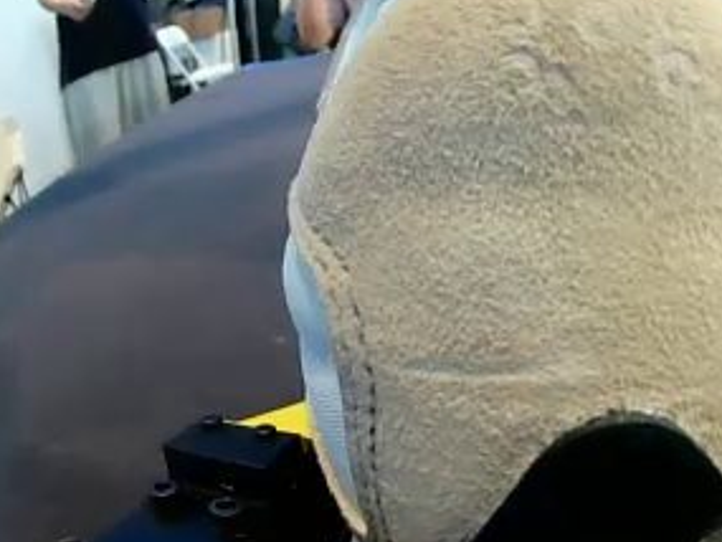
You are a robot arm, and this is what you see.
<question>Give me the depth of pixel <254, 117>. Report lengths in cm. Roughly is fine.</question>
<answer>It's 52 cm away.</answer>
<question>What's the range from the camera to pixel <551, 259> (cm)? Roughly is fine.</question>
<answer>That's 5 cm.</answer>
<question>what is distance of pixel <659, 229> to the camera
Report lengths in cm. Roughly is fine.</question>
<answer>Close to 5 cm.</answer>
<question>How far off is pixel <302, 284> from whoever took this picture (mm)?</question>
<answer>Its depth is about 73 mm.</answer>
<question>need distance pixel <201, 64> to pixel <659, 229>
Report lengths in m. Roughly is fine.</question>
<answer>Roughly 4.02 m.</answer>
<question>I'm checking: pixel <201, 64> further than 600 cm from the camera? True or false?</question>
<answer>false</answer>
